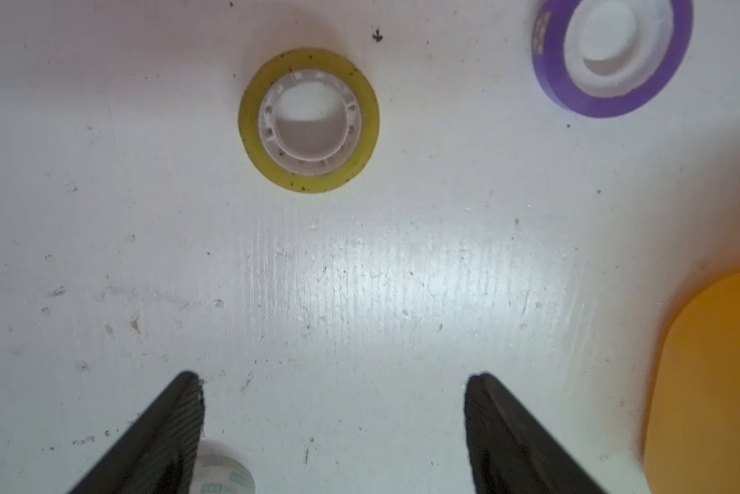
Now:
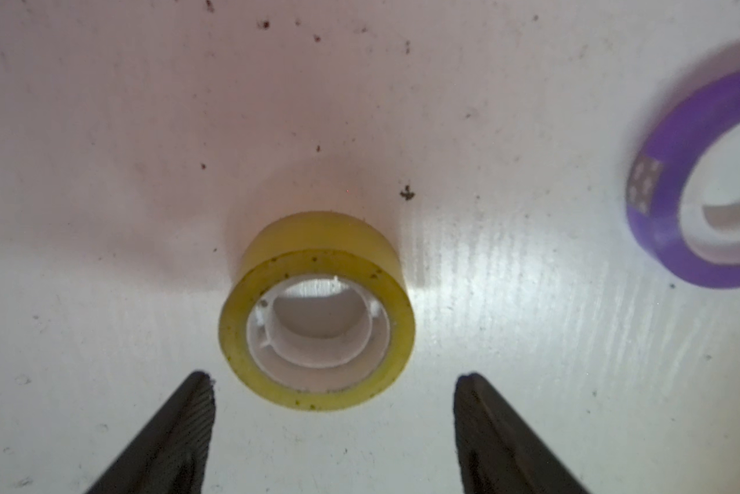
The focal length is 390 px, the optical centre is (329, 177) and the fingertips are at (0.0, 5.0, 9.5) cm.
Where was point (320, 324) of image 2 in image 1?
[309, 144]
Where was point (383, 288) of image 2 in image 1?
[357, 84]
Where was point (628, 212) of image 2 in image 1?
[533, 59]
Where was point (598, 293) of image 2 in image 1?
[516, 129]
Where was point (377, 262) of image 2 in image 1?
[354, 67]
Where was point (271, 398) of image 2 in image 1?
[272, 179]
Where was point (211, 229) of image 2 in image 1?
[233, 56]
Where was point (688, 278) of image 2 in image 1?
[575, 109]
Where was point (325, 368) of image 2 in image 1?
[313, 162]
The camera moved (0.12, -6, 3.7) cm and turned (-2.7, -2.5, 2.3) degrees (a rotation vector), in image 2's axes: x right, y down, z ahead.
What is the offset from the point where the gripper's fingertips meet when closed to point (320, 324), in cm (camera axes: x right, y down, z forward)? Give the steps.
Match in image 1: (309, 144)
Lens distortion: small
Corrected for the turn = (309, 144) rotated by (2.7, 2.5, -2.3) degrees = (324, 126)
Shift in y = 126 - 324 = -198 px
Pixels from centre = 126 - 177 = -51 px
Depth = (focal length * move down - pixels from centre * move ahead) / shift = (390 * (-6) - (-51) * 3.7) / (-198) = (-2340 - (-188.7)) / (-198) = -2151.3 / (-198) = 10.9 cm
Right of the camera ≈ -0.3 cm
Down from the camera ≈ 3.8 cm
From the fingertips = (right, down, depth) - fingertips = (-0.3, 3.8, 10.9) - (0.0, 5.0, 9.5) = (-0.3, -1.2, 1.4) cm
Between the fingers? no
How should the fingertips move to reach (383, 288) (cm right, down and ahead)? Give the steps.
Match in image 1: (357, 84)
Lens distortion: small
Corrected for the turn = (357, 84) rotated by (2.7, 2.5, -2.3) degrees = (370, 63)
Shift in y = 63 - 288 = -225 px
Pixels from centre = 63 - 177 = -114 px
Depth = (focal length * move down - pixels from centre * move ahead) / shift = (390 * (-6) - (-114) * 3.7) / (-225) = (-2340 - (-421.8)) / (-225) = -1918.2 / (-225) = 8.5 cm
Right of the camera = (x - centre x) * depth / focal length = (383 - 329) * 8.5 / 390 = 1.2 cm
Down from the camera = (y - centre y) * depth / focal length = (288 - 177) * 8.5 / 390 = 2.4 cm
From the fingertips = (right, down, depth) - fingertips = (1.2, 2.4, 8.5) - (0.0, 5.0, 9.5) = (1.2, -2.6, -1.0) cm
Between the fingers? no
